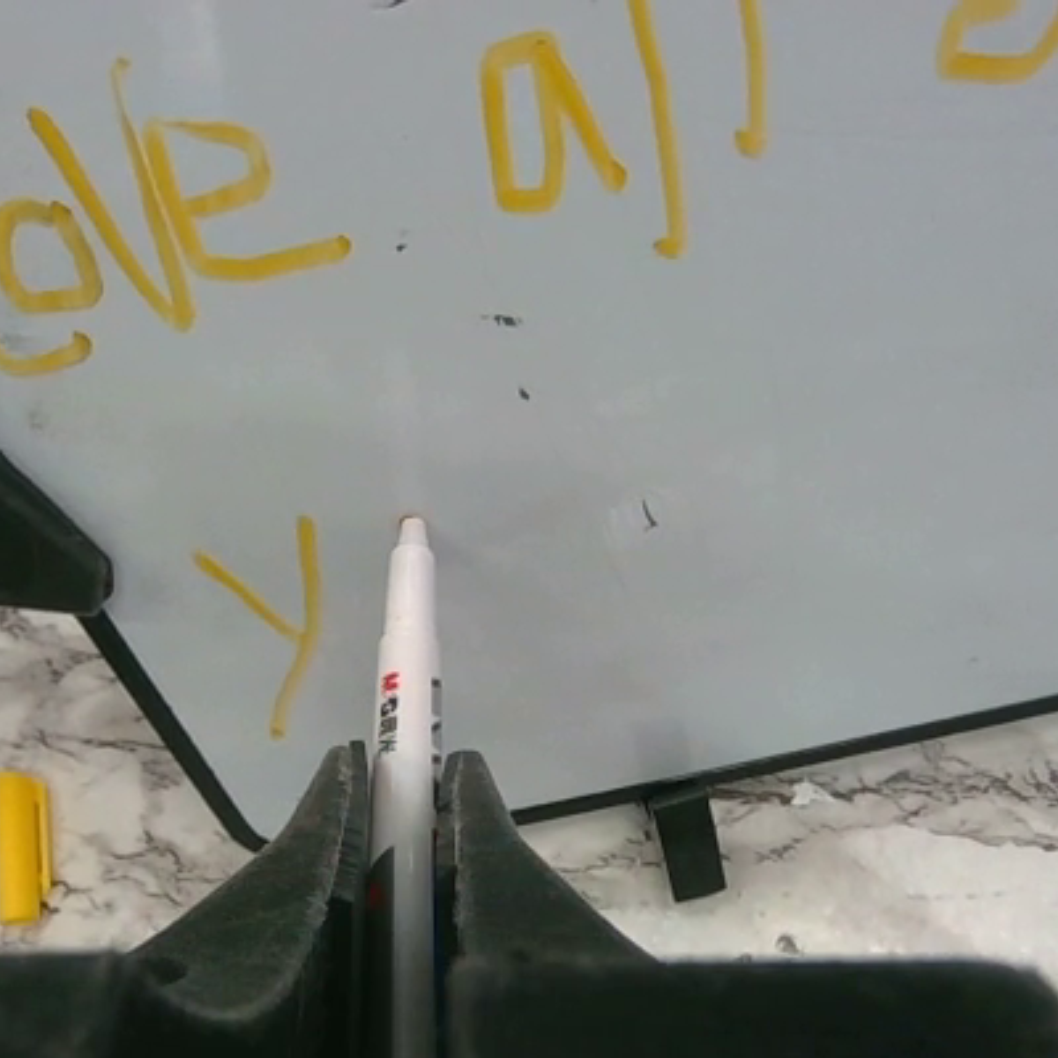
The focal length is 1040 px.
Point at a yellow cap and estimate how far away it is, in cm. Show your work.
Pixel: (17, 794)
Endpoints: (22, 773), (22, 921)
Apparent size = 921 - 773 = 148 px
Actual size: about 4.1 cm
Distance = focal length * actual size / apparent size = 1040 * 4.1 / 148 = 28.8 cm
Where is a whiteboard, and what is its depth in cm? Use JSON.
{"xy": [815, 363], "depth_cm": 17.0}
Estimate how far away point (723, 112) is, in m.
0.141
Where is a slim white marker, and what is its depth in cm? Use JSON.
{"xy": [406, 726], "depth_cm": 14.8}
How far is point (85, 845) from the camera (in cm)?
28.7
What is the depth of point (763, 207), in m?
0.151
